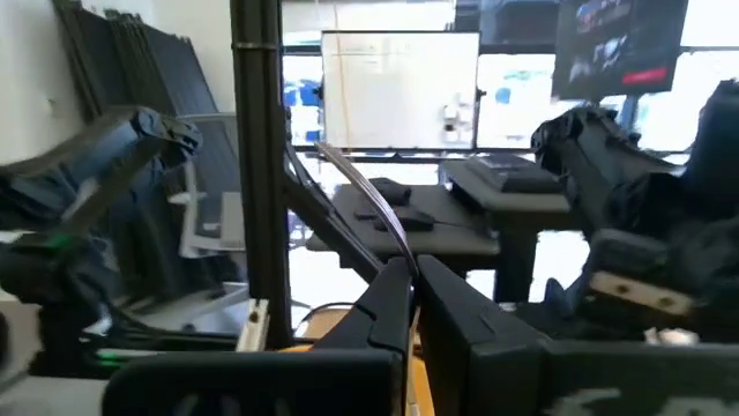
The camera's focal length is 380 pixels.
The camera sees the spot at pixel (163, 98) at a depth of 235.4 cm.
The image puts the spot at pixel (626, 24) at a depth of 75.5 cm.
The spot at pixel (218, 317) appears at a camera distance of 203.6 cm.
Judging by eye, the spot at pixel (618, 318) is 21.6 cm from the camera.
